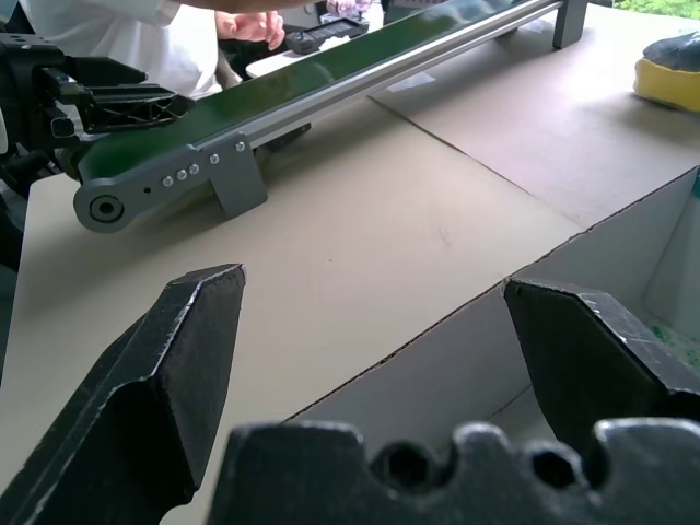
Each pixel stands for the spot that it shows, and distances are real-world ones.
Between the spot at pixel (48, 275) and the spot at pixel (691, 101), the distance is 57.7 centimeters.
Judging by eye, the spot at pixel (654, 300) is 26.9 centimeters from the camera.
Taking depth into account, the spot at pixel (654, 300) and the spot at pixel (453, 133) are 23.7 centimeters apart.
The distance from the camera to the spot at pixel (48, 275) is 36.3 centimeters.
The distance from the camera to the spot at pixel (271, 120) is 36.1 centimeters.
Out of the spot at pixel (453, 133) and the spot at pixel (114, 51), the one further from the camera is the spot at pixel (114, 51).
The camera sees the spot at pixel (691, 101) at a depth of 37.7 centimeters.
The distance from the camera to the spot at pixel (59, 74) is 28.7 centimeters.
